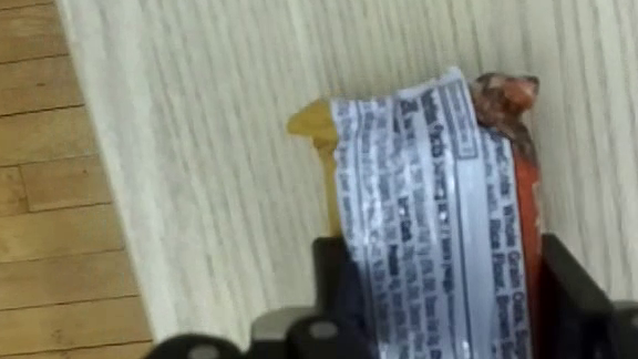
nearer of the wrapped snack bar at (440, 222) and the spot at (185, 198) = wrapped snack bar at (440, 222)
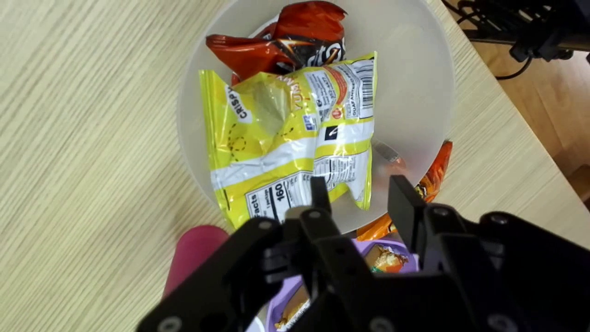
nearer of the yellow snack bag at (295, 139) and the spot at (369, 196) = yellow snack bag at (295, 139)
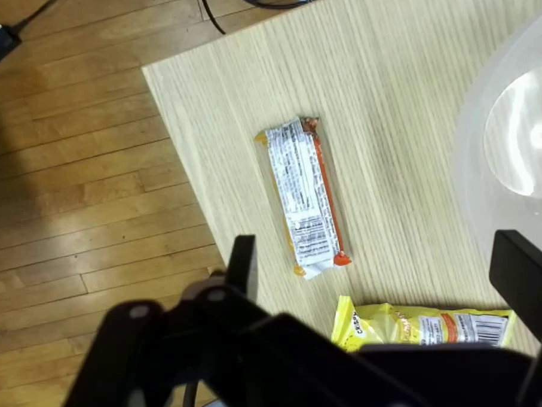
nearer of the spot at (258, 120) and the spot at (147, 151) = spot at (258, 120)
